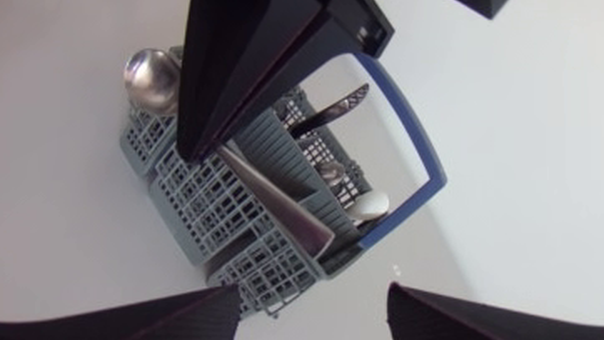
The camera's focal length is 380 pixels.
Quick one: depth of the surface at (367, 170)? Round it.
~27 inches
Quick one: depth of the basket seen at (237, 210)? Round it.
~11 inches
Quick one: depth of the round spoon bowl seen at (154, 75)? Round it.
~6 inches
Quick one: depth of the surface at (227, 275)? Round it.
~12 inches
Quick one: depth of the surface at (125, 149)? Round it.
~13 inches
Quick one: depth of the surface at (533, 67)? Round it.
~27 inches
